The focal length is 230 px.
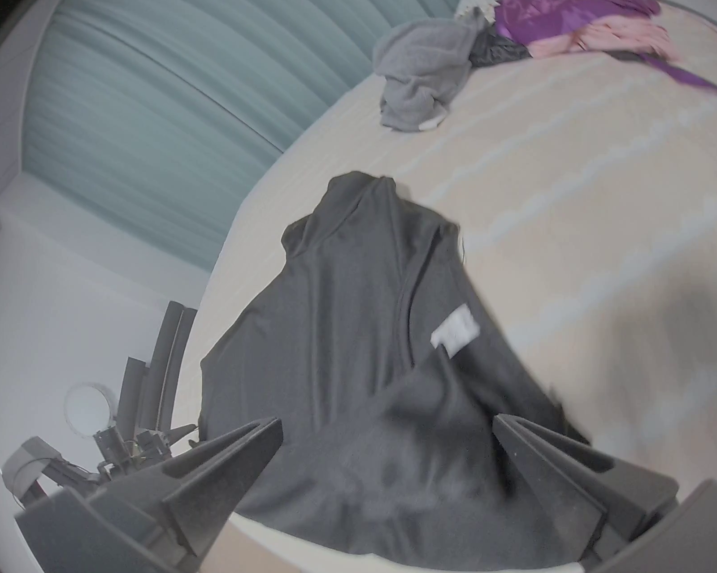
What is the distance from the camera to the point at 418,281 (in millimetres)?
177

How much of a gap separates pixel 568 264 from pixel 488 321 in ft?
0.20

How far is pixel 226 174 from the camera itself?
1537mm

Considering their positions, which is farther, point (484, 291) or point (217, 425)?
point (217, 425)

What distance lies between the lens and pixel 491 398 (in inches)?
4.14

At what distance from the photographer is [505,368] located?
0.11m

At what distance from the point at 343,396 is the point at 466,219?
0.17 metres

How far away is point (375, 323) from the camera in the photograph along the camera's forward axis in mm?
186

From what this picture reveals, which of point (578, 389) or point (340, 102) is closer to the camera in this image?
point (578, 389)

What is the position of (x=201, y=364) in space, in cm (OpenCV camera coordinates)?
(-40.6, 19.0, 51.7)

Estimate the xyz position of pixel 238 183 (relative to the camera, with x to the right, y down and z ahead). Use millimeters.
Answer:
(-913, -783, 1606)

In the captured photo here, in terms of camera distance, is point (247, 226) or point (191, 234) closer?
point (247, 226)

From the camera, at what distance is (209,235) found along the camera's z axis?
2.01 m

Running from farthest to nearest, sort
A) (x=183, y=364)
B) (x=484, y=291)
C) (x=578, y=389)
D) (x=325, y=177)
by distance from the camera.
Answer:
(x=183, y=364), (x=325, y=177), (x=484, y=291), (x=578, y=389)

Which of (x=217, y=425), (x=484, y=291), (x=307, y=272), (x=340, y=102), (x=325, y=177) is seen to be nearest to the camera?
(x=484, y=291)

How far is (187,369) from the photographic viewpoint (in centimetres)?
69.7

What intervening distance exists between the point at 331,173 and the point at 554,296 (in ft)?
1.39

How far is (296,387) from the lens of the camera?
0.22 metres

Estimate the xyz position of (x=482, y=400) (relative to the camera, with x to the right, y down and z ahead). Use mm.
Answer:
(68, 62, 107)

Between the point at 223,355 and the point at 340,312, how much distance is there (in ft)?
1.10

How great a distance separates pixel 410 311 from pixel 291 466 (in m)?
0.18

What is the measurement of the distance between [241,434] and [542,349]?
14.8cm

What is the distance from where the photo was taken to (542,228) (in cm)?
12.6
